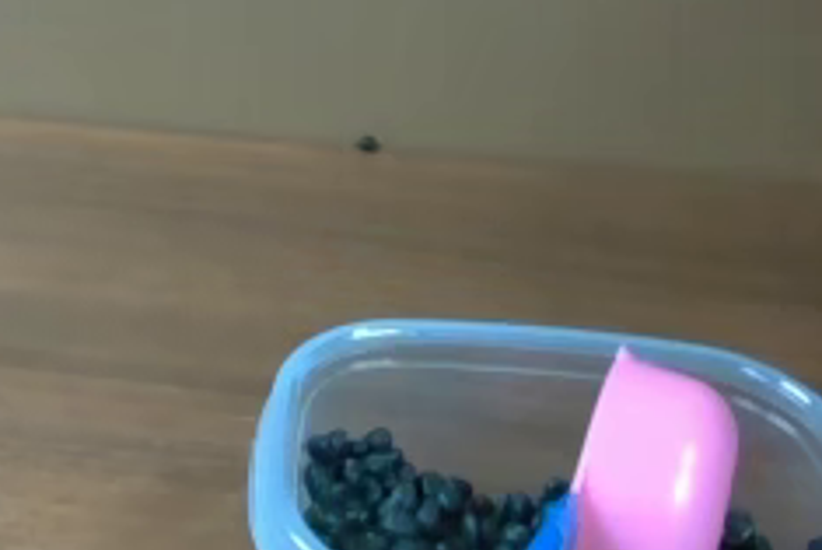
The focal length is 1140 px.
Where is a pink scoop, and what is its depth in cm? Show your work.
Position in the image: (652, 485)
Opposite edges: (580, 474), (726, 507)
Size in the image = sqrt((726 - 580)^2 + (507 - 474)^2) = 150 px
Physical size ≈ 3.6 cm
Distance = focal length * physical size / size in the image = 1140 * 3.6 / 150 = 27.4 cm
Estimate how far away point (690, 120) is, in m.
0.622
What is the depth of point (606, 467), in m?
0.280
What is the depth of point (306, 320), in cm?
47.3
